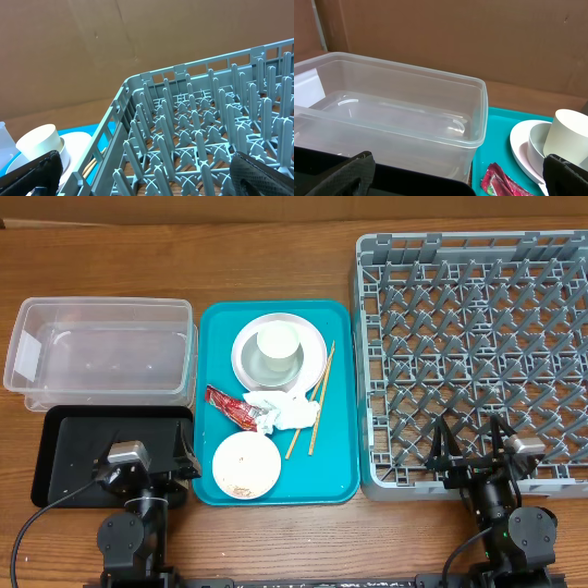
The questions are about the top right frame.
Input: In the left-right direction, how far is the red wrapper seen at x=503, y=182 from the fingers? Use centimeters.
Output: Right by 6.7 cm
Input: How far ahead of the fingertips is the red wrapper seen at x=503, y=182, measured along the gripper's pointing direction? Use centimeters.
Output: 11.4 cm
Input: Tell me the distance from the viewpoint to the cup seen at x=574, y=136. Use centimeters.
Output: 26.3 cm
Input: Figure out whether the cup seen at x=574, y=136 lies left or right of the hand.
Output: Right
